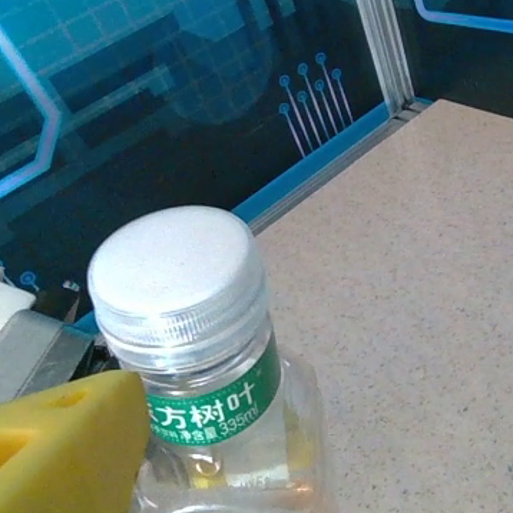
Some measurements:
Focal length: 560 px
Is the white cap near [175, 278] over to the right of my hand?
no
which side of the image does the bottle need to move toward to line up with the gripper?
right
So the gripper's too far from the bottle — which way should it move in the image, up or down?
down
